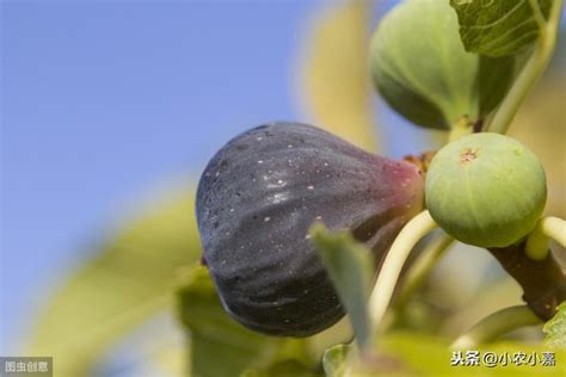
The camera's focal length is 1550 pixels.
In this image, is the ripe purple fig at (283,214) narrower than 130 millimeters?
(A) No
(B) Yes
B
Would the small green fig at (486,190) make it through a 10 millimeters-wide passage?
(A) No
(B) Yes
A
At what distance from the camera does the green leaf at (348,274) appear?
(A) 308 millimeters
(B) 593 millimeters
A
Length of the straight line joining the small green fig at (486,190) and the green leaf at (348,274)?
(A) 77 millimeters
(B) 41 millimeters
A
